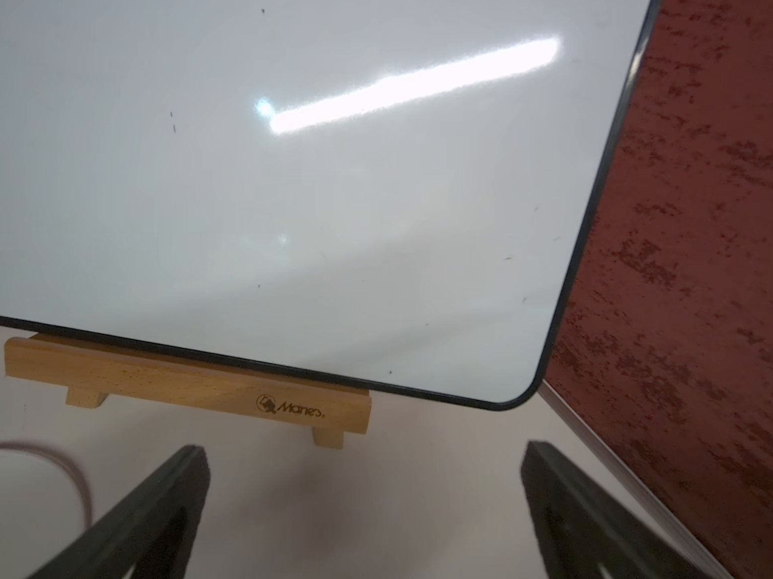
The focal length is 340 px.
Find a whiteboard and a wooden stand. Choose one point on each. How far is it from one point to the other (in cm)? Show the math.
Whiteboard: pixel (248, 158), depth: about 16.9 cm
Wooden stand: pixel (176, 378), depth: about 17.7 cm
Gap in the image plane: about 11.2 cm
Depth gap = 17.7 - 16.9 = 0.8 cm
Distance = sqrt(gap in the image plane^2 + depth gap^2) = sqrt(11.2^2 + 0.8^2) = 11.2 cm
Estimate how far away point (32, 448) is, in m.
0.19
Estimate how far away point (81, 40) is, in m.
0.15
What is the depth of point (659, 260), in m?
0.25
